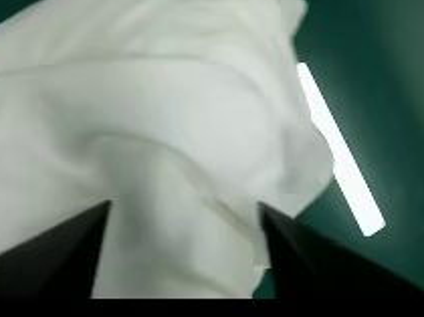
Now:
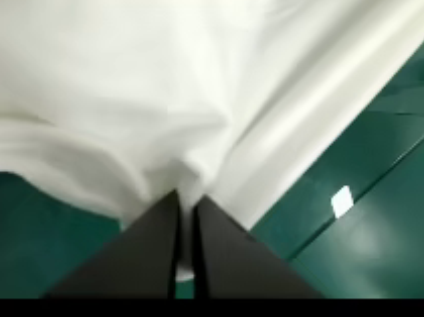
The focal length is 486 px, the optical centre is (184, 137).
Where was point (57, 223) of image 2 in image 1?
out of view
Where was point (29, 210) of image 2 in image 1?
out of view
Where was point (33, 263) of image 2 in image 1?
out of view
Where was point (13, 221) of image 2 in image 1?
out of view
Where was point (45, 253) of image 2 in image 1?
out of view
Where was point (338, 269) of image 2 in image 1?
out of view
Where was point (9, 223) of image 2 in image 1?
out of view
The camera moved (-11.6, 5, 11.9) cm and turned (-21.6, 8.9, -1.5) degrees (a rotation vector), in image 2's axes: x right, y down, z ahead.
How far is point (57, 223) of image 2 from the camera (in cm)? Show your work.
Match in image 1: out of view, so can't triangulate
Depth by eye ≈ 27.6 cm
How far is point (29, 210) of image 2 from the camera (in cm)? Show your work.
Match in image 1: out of view, so can't triangulate
Depth by eye ≈ 26.7 cm
